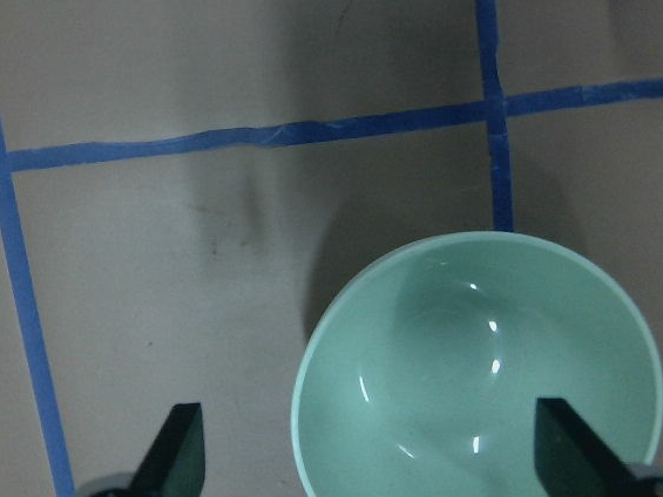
<question>Work out how far left or right the green bowl located at x=431, y=359 is from the claw.
A. 0.04m to the right
B. 0.04m to the left</question>
<answer>A</answer>
<question>I need the approach-axis distance from the fingertips to the green bowl located at x=431, y=359.
A. 0.11m
B. 0.20m
C. 0.35m</question>
<answer>A</answer>
